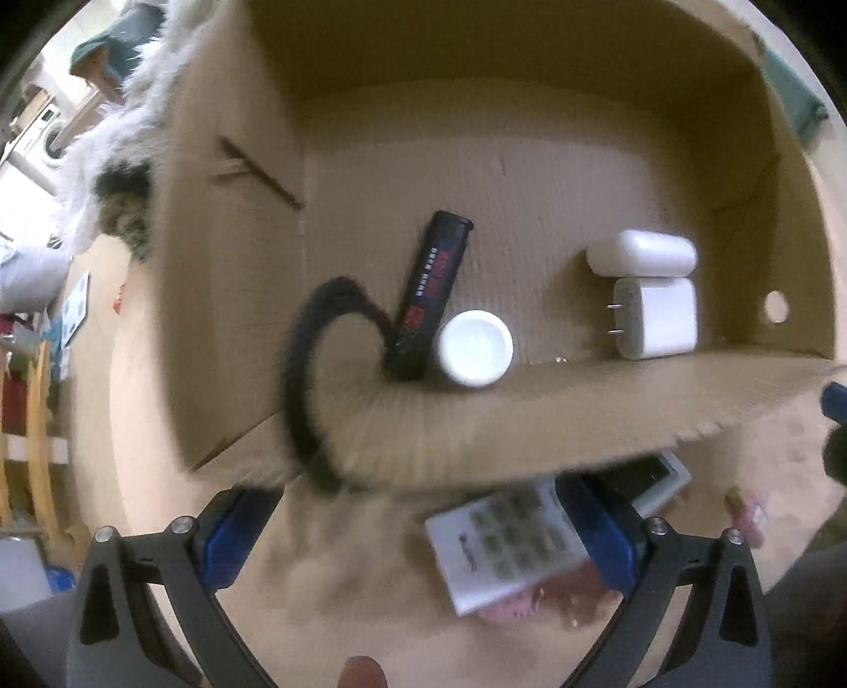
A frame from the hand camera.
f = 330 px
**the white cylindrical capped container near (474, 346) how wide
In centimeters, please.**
2.3 cm

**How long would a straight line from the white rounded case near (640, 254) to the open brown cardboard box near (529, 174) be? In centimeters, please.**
6.6 cm

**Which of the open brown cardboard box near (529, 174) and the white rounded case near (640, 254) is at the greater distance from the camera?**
the open brown cardboard box

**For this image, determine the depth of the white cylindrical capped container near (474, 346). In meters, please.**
0.094 m

